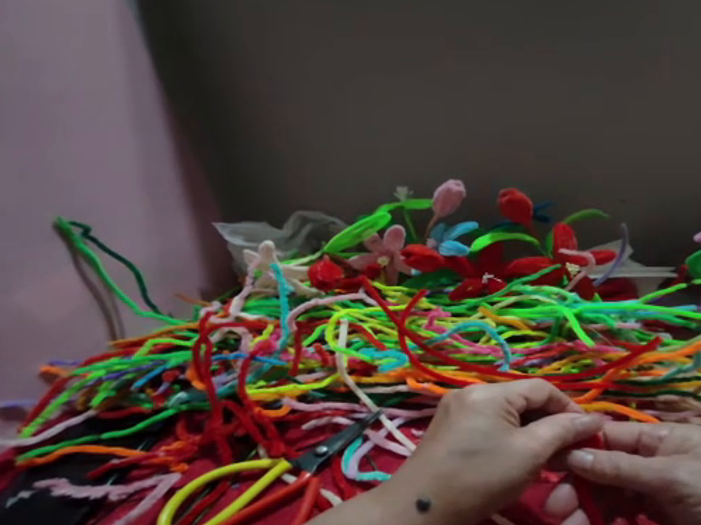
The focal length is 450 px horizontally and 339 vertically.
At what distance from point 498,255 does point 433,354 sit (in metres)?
0.160

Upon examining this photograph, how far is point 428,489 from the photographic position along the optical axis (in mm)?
169

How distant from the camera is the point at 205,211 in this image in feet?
1.998

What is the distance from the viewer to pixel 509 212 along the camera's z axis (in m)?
0.424

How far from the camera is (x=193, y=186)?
23.67 inches

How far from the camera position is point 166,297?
20.86 inches

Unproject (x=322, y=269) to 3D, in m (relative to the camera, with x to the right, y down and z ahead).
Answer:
(-0.022, 0.011, 0.439)

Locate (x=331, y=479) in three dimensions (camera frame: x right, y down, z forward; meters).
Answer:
(-0.013, 0.197, 0.288)

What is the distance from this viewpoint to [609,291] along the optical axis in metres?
0.419

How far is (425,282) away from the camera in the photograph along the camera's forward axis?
1.556 ft

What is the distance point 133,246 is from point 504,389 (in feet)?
1.386

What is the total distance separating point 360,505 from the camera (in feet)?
0.596

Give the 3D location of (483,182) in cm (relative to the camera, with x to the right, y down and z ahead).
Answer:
(18.4, -14.3, 61.0)

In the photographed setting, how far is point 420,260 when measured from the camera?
412 millimetres

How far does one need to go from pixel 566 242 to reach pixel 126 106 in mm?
448

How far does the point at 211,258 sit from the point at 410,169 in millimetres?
308
